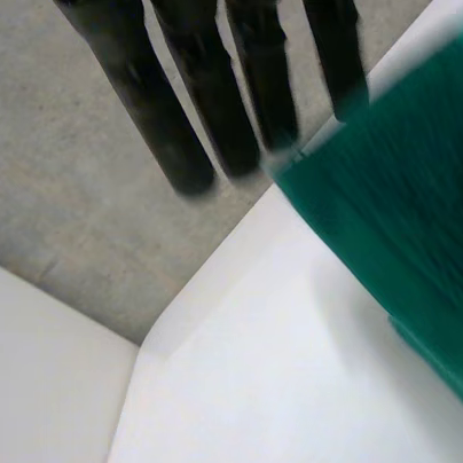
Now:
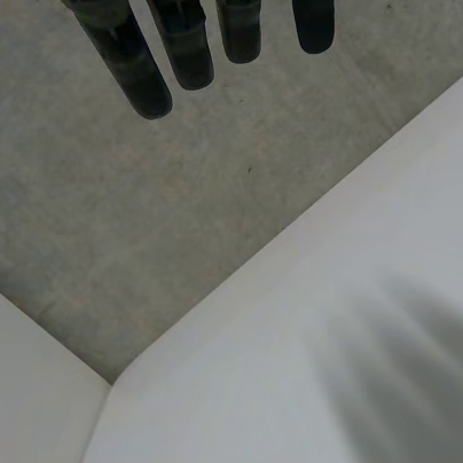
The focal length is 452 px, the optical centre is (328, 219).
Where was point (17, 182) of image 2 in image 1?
out of view
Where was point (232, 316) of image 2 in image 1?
[264, 249]
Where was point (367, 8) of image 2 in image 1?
out of view
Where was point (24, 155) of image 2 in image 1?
out of view
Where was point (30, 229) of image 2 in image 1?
[4, 178]
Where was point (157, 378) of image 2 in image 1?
[186, 334]
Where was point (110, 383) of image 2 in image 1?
[137, 344]
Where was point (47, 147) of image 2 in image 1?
out of view
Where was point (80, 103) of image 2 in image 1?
[27, 4]
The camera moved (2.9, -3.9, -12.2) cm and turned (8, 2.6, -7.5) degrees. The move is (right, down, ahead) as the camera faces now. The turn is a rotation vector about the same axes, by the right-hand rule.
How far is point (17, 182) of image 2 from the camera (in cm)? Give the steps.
In image 1: out of view, so can't triangulate
Depth by eye ≈ 57.9 cm
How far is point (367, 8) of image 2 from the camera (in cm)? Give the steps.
In image 1: out of view, so can't triangulate
Depth by eye ≈ 64.5 cm
